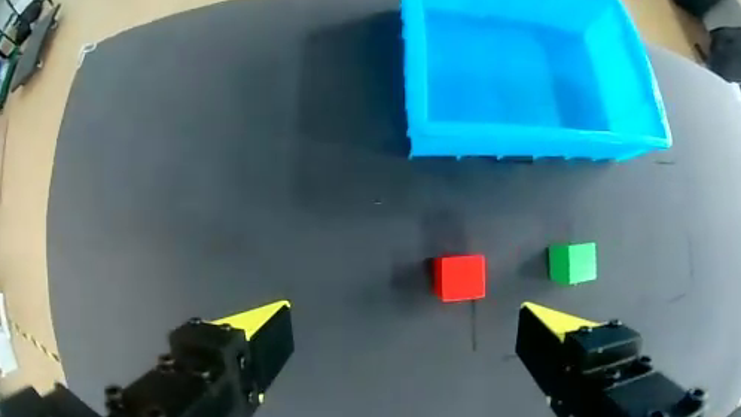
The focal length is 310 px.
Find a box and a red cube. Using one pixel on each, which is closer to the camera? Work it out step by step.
Box: pixel (524, 76), depth: about 26.1 cm
Red cube: pixel (459, 274), depth: about 20.0 cm
Compare the depths: 20.0 < 26.1
Closer: red cube
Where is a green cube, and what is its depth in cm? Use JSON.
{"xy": [572, 264], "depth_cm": 20.8}
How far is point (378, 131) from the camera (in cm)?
24.3
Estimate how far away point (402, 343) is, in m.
0.21
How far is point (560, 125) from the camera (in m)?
0.26
